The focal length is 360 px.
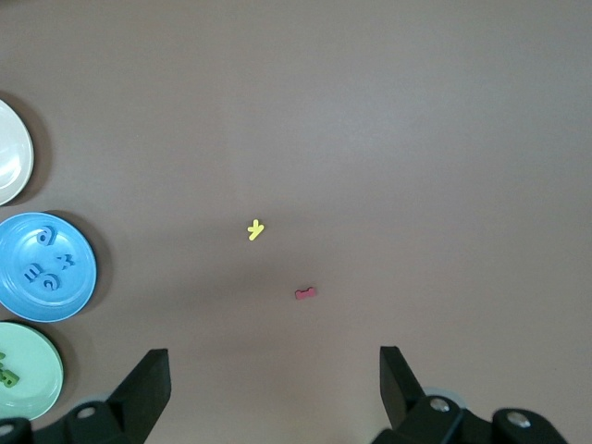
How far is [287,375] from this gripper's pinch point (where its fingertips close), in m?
0.55

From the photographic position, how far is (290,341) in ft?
2.15

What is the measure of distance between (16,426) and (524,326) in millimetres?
741

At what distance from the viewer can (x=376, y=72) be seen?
57.9 centimetres

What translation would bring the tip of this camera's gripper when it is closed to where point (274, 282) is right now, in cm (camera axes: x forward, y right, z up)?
(47.5, -3.2, -4.5)

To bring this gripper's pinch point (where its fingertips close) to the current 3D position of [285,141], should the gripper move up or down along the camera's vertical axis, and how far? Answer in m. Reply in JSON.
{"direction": "up", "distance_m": 0.196}

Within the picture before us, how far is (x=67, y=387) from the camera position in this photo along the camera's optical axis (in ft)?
2.24

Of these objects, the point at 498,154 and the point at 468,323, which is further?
the point at 468,323

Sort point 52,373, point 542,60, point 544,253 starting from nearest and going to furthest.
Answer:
point 542,60 < point 544,253 < point 52,373

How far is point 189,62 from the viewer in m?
0.58

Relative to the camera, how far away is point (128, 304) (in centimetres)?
65.2

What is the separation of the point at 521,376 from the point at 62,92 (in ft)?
3.13

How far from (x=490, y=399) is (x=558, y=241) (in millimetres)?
315

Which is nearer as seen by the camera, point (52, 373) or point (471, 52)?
point (471, 52)

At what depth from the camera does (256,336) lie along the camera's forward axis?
656mm

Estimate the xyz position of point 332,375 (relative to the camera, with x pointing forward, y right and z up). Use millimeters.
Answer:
(664, 64, -282)

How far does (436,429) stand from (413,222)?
55.0 centimetres

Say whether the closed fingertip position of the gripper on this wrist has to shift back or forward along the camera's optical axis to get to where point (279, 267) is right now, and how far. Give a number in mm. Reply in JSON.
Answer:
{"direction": "forward", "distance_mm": 470}

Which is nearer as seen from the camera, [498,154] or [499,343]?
[498,154]

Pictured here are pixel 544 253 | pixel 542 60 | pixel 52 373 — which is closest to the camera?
pixel 542 60

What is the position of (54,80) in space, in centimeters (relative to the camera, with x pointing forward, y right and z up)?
(59.3, -40.8, 24.0)

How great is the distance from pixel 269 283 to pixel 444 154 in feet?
1.22

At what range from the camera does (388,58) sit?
22.64 inches

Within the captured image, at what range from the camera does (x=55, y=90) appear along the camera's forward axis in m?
0.60

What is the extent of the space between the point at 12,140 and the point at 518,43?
0.84 m

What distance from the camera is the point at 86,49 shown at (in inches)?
23.03

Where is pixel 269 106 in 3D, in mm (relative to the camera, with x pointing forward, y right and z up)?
(592, -47, 193)
